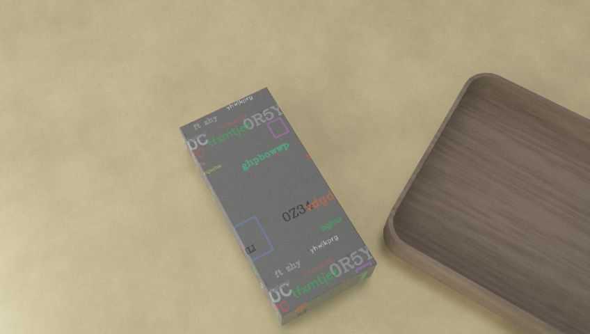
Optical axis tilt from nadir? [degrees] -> 25
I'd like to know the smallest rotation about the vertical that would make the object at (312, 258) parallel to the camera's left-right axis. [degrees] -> 61
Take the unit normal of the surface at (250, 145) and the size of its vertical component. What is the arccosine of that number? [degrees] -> 0
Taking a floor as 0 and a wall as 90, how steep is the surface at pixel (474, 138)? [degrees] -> 0
